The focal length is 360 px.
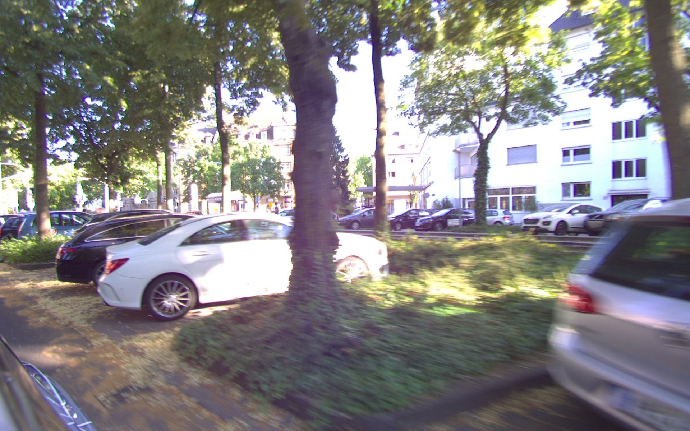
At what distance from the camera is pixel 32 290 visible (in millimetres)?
7038

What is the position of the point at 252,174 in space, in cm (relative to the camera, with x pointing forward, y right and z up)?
(6508, -1580, 710)

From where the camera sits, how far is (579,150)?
102 feet

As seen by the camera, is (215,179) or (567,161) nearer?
(567,161)

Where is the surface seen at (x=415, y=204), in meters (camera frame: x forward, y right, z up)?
(73.53, 15.50, 1.98)

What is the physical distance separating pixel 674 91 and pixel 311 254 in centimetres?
604

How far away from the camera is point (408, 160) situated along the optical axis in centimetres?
7393

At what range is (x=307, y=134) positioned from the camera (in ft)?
11.3

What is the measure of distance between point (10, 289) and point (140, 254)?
476 cm

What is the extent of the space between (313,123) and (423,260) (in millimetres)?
4232

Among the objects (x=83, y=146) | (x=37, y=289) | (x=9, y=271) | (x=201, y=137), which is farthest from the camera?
(x=201, y=137)

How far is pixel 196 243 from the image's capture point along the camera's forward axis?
5071 millimetres

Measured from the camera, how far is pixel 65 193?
58695 millimetres

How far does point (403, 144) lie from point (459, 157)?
58.6m

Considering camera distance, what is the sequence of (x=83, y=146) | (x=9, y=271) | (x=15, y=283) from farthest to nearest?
(x=83, y=146) > (x=9, y=271) > (x=15, y=283)

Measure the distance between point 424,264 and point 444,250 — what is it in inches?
21.9

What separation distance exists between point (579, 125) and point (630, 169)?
4660 millimetres

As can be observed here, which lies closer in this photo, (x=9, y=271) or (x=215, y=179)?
(x=9, y=271)

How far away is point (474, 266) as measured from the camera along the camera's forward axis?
5267 mm

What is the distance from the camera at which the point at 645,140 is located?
82.3 ft

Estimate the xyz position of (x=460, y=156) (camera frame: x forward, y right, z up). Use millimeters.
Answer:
(17781, 5999, 2807)

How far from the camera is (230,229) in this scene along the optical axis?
5.35 meters

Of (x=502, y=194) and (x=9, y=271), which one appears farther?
(x=502, y=194)
